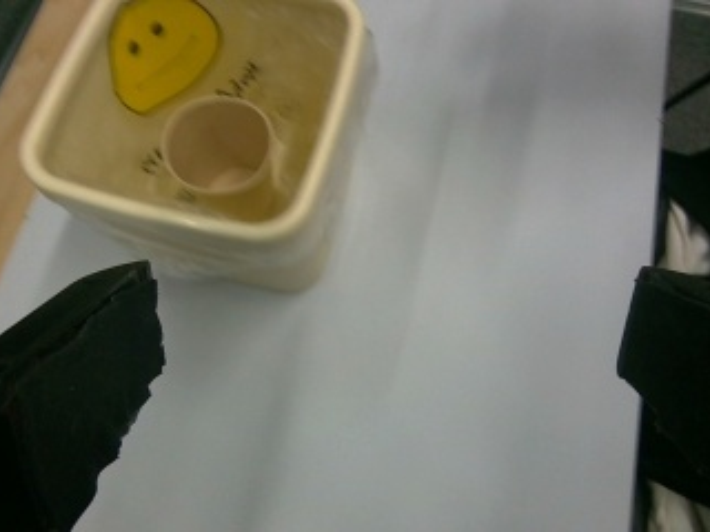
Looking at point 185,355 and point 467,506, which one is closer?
point 467,506

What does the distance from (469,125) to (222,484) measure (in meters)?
0.343

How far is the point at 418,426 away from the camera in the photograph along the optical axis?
0.346 m

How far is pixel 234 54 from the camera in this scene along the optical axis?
33.5cm

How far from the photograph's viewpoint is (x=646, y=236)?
382 millimetres

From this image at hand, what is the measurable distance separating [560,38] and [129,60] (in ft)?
1.184

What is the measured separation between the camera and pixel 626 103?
41.5cm

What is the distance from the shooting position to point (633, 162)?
0.399 metres

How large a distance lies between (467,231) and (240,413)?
0.223 m

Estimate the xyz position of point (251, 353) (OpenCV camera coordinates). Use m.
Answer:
(-0.078, 0.066, 0.363)

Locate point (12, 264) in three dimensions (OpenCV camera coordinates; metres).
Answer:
(-0.283, -0.001, 0.388)

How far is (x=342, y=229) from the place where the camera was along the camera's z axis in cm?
38.9

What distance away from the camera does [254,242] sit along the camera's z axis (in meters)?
0.235

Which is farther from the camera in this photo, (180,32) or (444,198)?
(444,198)

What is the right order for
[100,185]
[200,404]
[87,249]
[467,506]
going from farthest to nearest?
[87,249]
[200,404]
[467,506]
[100,185]

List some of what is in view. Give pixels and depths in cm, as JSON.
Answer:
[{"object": "bin", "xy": [207, 238], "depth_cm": 24.2}, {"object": "tan paper cup", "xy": [216, 142], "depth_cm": 35.7}]

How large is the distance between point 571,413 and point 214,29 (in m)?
0.364

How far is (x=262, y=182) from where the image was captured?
0.310m
